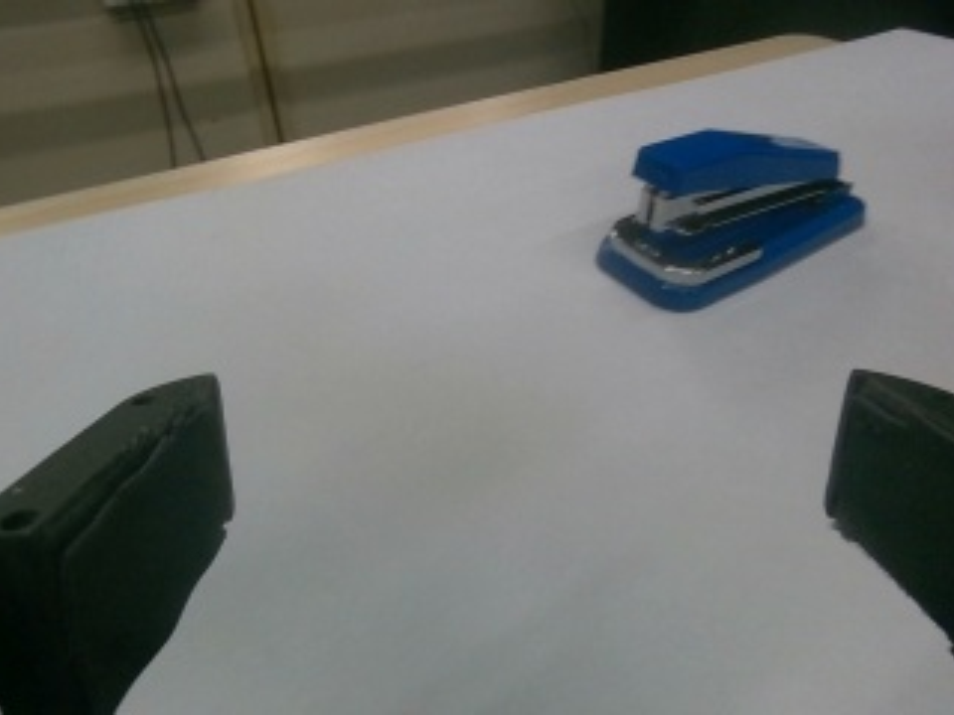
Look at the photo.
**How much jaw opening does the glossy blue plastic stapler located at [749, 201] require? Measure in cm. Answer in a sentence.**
The width of the glossy blue plastic stapler located at [749, 201] is 6.8 cm.

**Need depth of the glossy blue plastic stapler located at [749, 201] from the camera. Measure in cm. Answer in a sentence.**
The distance from the camera to the glossy blue plastic stapler located at [749, 201] is 27.9 cm.

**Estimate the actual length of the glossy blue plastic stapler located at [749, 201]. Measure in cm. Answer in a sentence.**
Along its longest axis, the glossy blue plastic stapler located at [749, 201] measures 11.5 cm.

